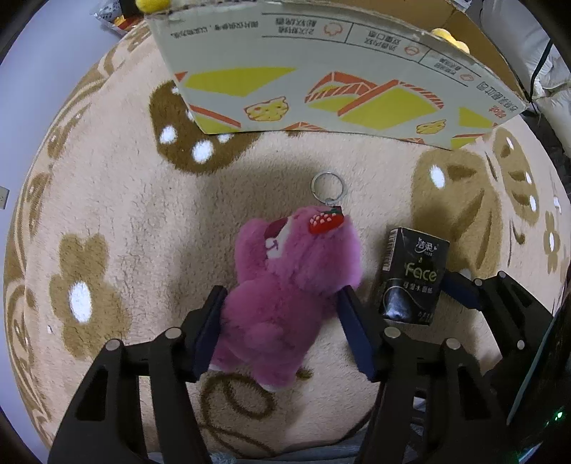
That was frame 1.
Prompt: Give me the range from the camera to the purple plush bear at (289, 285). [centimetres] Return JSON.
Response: {"answer_cm": 10.3}

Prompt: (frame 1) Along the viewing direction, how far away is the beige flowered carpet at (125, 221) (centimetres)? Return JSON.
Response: {"answer_cm": 13.6}

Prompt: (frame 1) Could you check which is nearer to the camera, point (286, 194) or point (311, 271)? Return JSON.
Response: {"answer": "point (311, 271)"}

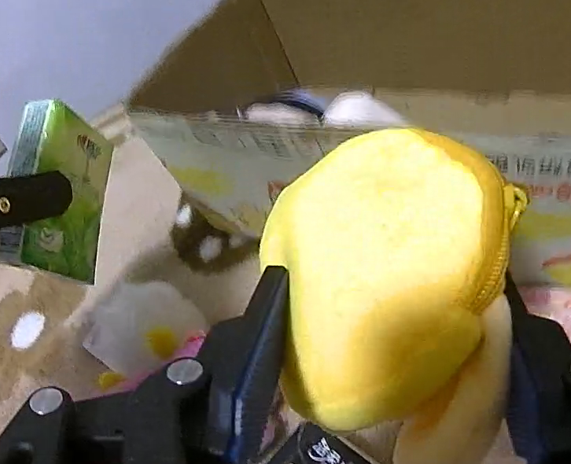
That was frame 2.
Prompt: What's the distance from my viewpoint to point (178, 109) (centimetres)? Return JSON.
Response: {"answer_cm": 28.3}

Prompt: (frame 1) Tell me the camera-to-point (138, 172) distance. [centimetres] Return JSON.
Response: {"answer_cm": 14.2}

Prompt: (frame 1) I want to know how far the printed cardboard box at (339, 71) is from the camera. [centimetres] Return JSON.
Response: {"answer_cm": 8.7}

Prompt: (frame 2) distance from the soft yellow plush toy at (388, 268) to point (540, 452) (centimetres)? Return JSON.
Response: {"answer_cm": 5.2}

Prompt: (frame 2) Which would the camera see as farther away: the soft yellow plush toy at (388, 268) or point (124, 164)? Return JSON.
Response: {"answer": "point (124, 164)"}

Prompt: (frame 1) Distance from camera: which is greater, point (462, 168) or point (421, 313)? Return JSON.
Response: {"answer": "point (462, 168)"}

